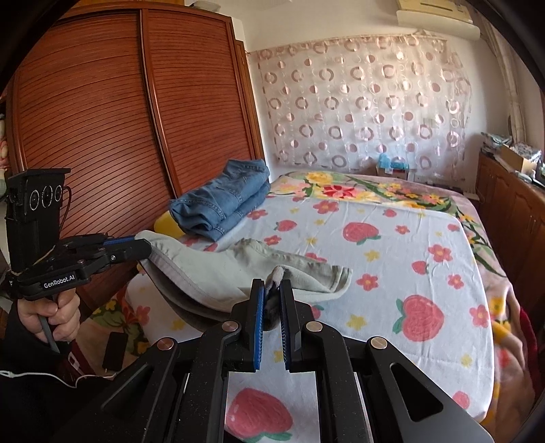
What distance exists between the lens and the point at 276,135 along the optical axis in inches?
76.78

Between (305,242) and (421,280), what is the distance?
22.1cm

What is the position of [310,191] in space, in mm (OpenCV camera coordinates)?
(214, -240, 1132)

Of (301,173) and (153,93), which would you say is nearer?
(153,93)

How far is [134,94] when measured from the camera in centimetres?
58.0

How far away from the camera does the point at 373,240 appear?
0.360m

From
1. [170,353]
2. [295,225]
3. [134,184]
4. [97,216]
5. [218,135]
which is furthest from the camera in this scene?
[218,135]

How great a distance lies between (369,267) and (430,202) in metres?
0.910

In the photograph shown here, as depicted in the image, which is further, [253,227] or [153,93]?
[153,93]

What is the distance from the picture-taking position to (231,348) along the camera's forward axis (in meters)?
0.073

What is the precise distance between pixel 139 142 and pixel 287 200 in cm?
64.4

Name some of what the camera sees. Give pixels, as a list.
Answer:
- wardrobe (102, 119)

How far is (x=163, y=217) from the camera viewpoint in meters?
0.684

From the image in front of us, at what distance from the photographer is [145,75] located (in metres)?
0.572

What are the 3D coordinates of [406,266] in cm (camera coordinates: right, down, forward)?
(21.7, 5.1, 28.9)

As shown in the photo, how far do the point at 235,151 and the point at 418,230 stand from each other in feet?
3.334

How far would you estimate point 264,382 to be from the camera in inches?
7.31

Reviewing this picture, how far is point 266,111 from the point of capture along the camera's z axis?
183.8 centimetres
